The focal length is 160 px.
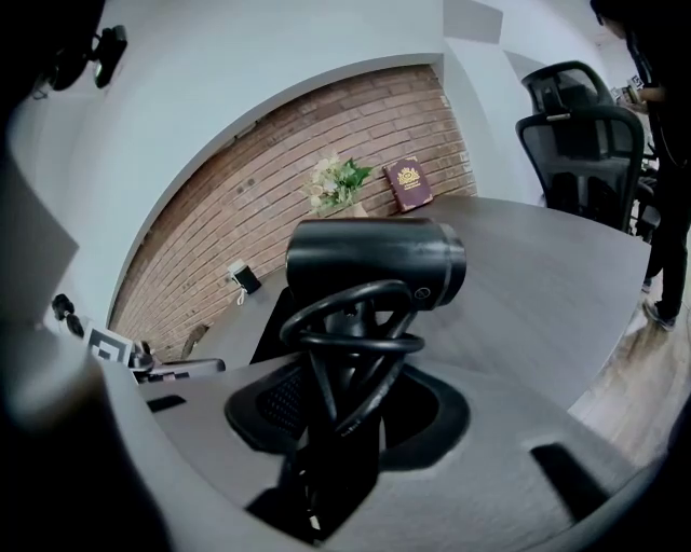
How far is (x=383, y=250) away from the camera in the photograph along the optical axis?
0.303 feet

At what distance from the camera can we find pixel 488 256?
23.2 centimetres

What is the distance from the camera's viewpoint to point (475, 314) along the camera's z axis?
0.167 m

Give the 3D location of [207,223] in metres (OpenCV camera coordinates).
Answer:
(-0.756, -0.255, 0.714)

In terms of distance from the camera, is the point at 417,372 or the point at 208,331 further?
the point at 208,331

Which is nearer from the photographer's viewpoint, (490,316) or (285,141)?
(490,316)

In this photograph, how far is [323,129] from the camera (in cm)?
58.3

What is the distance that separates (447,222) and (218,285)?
1.203 metres

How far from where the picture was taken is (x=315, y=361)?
8.3 cm

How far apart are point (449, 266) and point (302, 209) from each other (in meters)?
0.749

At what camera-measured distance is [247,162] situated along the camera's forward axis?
2.015 feet

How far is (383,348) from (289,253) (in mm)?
77

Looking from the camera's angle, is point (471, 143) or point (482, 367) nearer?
point (482, 367)

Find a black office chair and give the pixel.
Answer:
(583, 139)

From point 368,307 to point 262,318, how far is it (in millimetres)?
426

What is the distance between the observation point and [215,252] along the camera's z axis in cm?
78.3

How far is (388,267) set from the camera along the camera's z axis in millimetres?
91

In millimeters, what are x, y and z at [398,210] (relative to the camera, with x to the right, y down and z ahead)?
(250, -283, 727)
